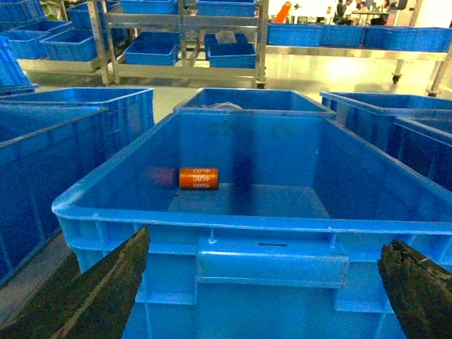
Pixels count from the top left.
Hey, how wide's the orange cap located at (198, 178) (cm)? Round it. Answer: Probably around 4 centimetres.
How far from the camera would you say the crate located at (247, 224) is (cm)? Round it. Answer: Close to 18 centimetres.
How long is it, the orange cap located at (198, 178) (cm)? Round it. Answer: Best guess, 8 centimetres.
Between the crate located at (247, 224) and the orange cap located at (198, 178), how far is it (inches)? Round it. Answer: ~16 inches
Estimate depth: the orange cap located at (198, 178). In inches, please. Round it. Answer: Estimated at 23 inches.
